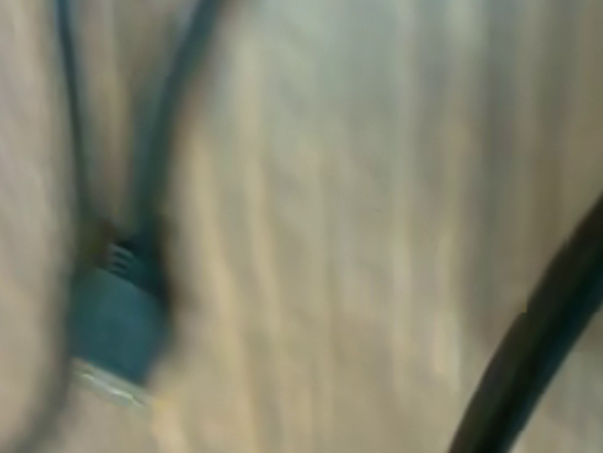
> What distance separates point (407,368) from the camera? (in centimetres) Leave out the unit.
13.3
> What distance separates point (367,345) from the camera? (in centimetres) Leave out the unit.
13.4
> What distance separates point (146,129) from the camera? (in centimetres) Leave out the unit.
13.2
> What distance separates point (252,33) from the camera? (in centimetres) Leave out the unit.
11.3
> What distance separates point (395,200) from the camera? (in centimetres) Leave out the unit.
11.6
> What distance separates point (355,441) from the camera? (in centimetres) Leave out the unit.
14.9
> What's the as-the-crow-flies distance from point (395,200) to point (146,129)? (in centimetres) Leave out the unit.
4.2
> Depth estimate for point (419,119), please. (in centimetres) Leave out the unit.
10.8
